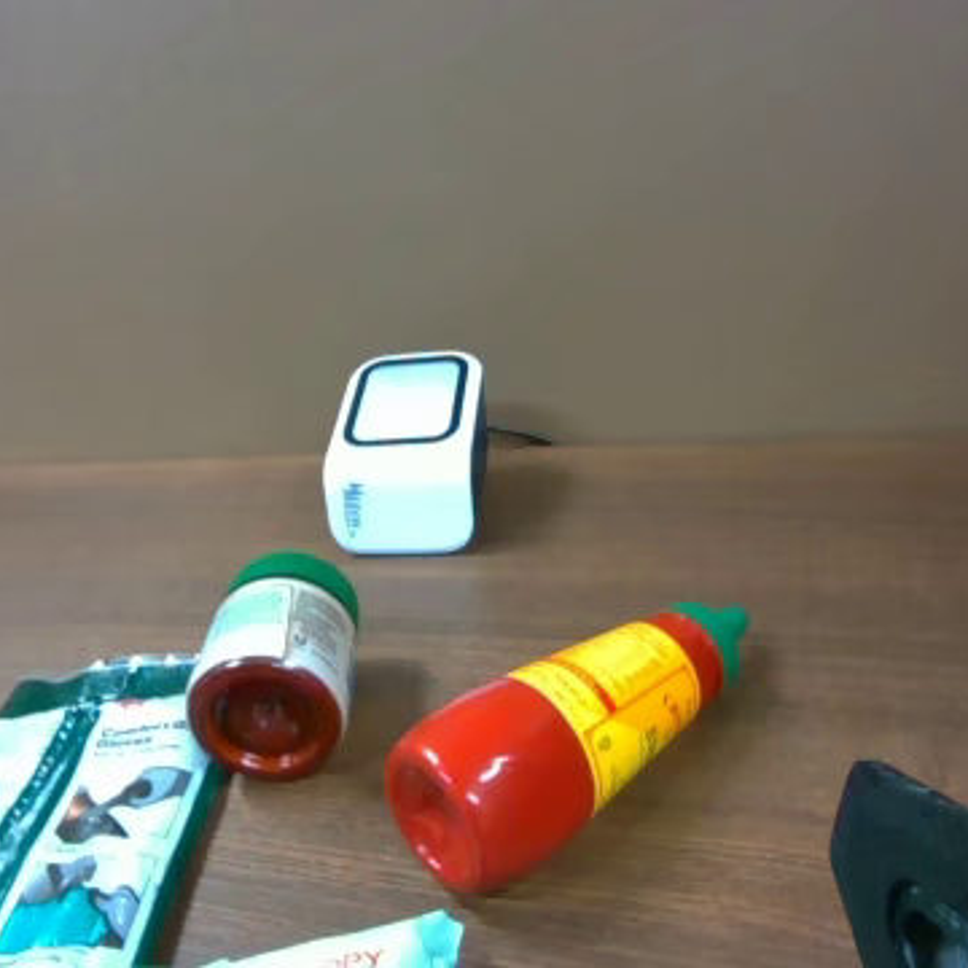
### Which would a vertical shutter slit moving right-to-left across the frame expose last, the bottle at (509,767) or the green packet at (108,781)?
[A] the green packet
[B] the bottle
A

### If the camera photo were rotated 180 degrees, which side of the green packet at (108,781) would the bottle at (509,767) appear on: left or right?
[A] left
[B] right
A

